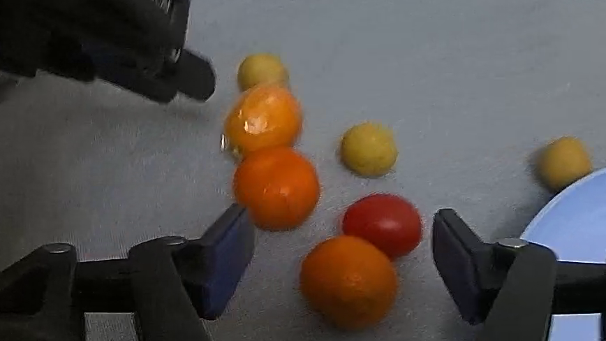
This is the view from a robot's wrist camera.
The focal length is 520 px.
If the image is revealed gradually from the bottom up, which of the yellow fruit at 369,151 or the red tomato at 389,221 appears first?
=> The red tomato
If the photo were flipped upside down, which of the orange fruit at 350,281 or the red tomato at 389,221 would end up nearer the bottom edge?
=> The red tomato
